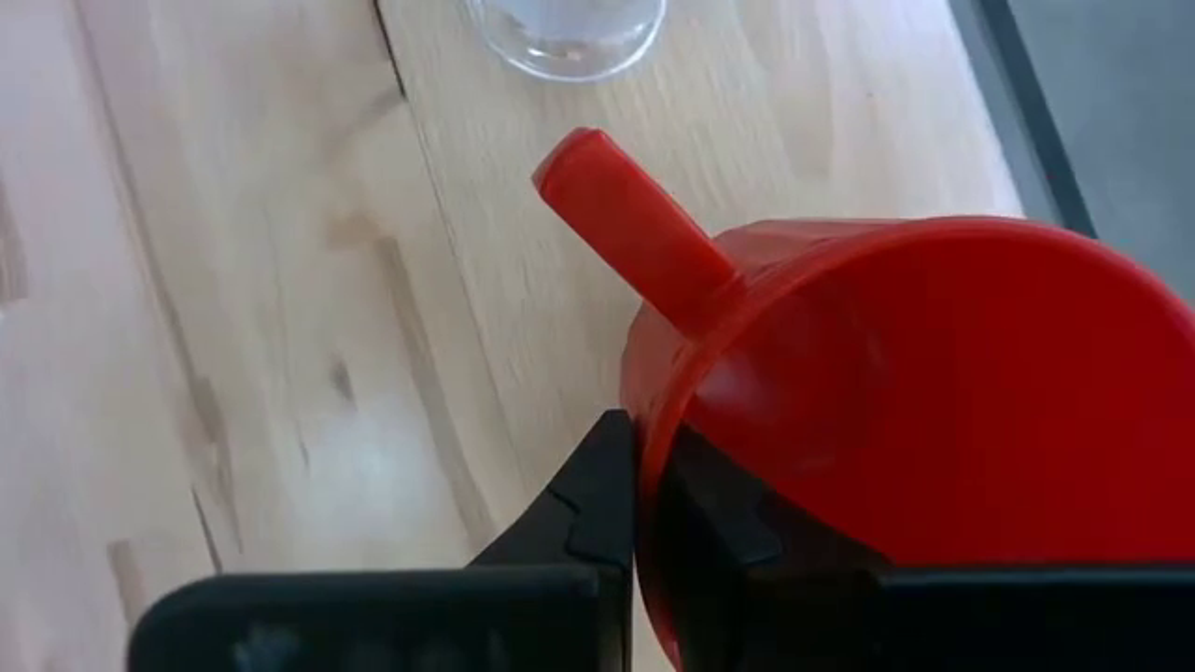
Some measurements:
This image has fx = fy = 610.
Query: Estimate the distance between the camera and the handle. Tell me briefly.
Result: 92 mm or so.
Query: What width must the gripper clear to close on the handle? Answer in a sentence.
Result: I'd put it at 14 mm.
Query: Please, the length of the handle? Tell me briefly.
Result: 33 mm, roughly.
